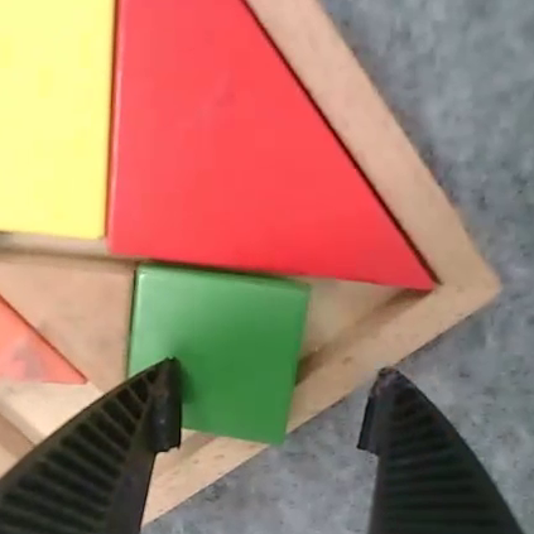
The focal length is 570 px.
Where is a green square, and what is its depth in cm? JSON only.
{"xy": [220, 346], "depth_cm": 12.6}
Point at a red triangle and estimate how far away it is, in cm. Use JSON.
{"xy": [227, 152], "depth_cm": 11.1}
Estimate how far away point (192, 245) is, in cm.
11.8
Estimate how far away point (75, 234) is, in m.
0.117
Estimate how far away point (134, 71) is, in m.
0.106
